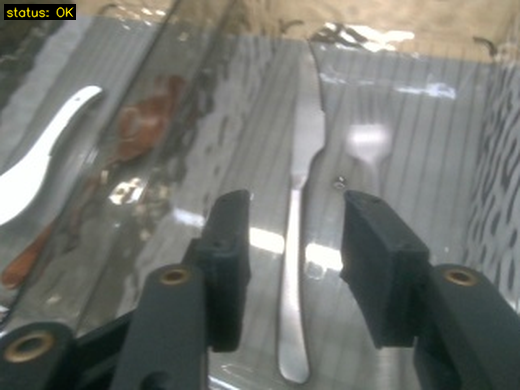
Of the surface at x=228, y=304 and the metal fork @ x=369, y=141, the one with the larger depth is the metal fork @ x=369, y=141.
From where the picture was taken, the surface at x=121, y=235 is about 20.1 cm away.
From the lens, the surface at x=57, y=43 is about 31.7 cm away.
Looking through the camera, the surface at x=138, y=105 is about 18.9 cm away.
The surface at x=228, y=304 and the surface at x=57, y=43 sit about 33.9 cm from each other.
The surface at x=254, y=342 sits 19.6 cm from the camera.
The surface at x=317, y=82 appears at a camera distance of 24.9 cm.
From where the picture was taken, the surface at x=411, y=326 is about 7.4 cm away.
